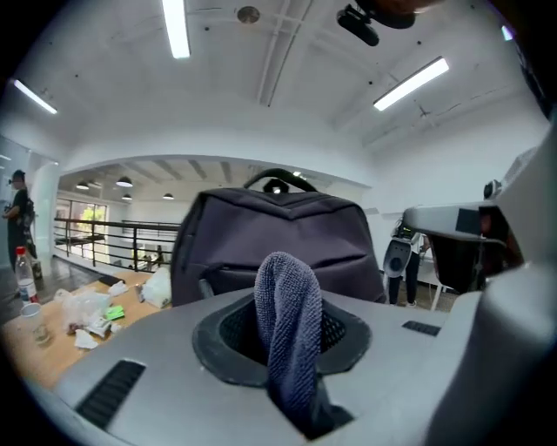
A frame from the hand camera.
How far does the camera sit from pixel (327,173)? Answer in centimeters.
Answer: It's about 246.0 centimeters away.
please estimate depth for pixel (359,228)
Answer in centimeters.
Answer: I'd estimate 19.6 centimeters.
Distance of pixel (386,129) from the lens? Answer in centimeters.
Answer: Close to 202.4 centimeters.
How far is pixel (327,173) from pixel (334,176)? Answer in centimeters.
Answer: Looks like 19.7 centimeters.
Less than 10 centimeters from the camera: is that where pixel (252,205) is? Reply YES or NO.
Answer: NO
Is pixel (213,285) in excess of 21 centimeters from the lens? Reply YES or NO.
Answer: NO
